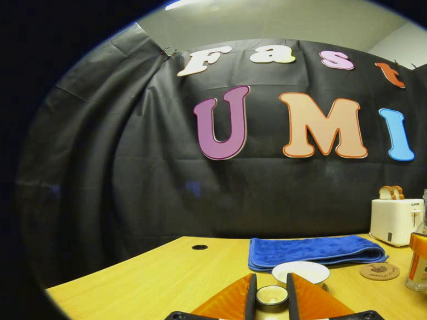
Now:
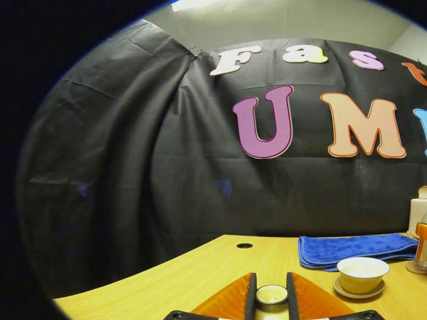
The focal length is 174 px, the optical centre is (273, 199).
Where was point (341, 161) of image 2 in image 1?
[298, 162]
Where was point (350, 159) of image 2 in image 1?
[307, 159]
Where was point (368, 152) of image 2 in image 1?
[326, 152]
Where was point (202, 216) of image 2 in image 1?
[161, 218]
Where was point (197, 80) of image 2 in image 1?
[165, 80]
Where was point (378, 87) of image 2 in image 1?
[343, 87]
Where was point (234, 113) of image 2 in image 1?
[194, 114]
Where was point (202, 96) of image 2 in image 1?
[166, 97]
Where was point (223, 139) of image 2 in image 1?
[182, 140]
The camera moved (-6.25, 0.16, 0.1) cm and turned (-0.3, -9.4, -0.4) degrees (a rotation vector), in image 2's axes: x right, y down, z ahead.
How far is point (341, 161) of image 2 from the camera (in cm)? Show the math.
Same point in image 1: (298, 162)
Lens distortion: too large to triangulate
Depth by eye ≈ 59.8 cm
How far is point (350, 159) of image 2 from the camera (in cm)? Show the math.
Same point in image 1: (307, 159)
Lens distortion: too large to triangulate
Depth by eye ≈ 59.0 cm
